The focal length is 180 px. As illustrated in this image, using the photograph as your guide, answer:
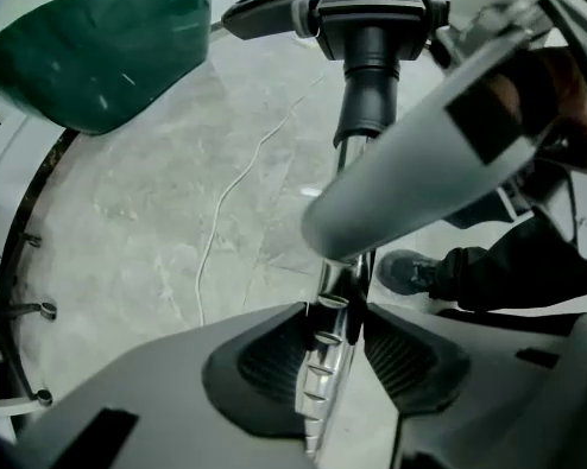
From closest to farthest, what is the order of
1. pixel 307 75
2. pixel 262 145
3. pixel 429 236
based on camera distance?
pixel 429 236
pixel 262 145
pixel 307 75

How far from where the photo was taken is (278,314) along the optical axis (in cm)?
8.8

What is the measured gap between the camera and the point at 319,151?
20.69 inches

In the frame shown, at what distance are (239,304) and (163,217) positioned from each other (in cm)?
31.7

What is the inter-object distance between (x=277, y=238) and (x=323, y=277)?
0.35 meters

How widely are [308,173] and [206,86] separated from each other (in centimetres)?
75.1

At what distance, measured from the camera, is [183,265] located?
416mm

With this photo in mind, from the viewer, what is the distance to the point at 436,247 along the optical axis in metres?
0.41

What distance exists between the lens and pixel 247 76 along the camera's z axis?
711 mm

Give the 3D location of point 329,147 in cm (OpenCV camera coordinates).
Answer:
(11.1, -28.2, 53.1)

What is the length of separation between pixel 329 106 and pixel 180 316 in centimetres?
84.6

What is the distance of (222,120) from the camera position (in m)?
0.59

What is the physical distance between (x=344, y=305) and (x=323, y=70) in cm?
113.3

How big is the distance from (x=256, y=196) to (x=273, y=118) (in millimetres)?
340

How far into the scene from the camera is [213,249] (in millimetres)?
428

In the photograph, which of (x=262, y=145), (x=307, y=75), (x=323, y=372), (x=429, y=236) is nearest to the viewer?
(x=323, y=372)

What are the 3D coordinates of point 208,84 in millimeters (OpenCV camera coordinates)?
(-453, -712, 696)

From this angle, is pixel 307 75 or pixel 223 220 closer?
pixel 223 220

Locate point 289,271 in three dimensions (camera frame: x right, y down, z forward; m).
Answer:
(-0.010, 0.083, 0.408)

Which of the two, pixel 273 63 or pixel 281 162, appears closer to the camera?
pixel 281 162

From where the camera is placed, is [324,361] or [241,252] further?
[241,252]

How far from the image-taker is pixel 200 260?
1.374 feet

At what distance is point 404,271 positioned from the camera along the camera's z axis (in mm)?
374
